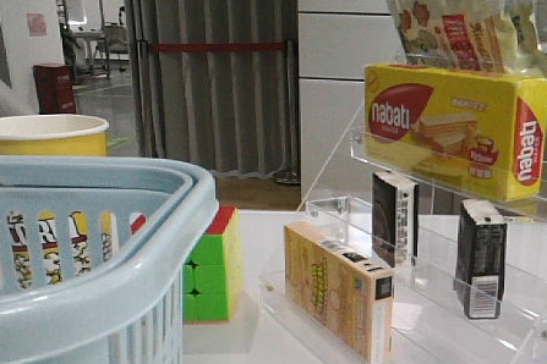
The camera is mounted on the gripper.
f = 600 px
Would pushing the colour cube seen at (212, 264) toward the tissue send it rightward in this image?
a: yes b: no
a
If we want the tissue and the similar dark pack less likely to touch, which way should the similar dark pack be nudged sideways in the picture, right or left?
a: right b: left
b
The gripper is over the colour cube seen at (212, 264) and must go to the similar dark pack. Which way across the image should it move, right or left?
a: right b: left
a
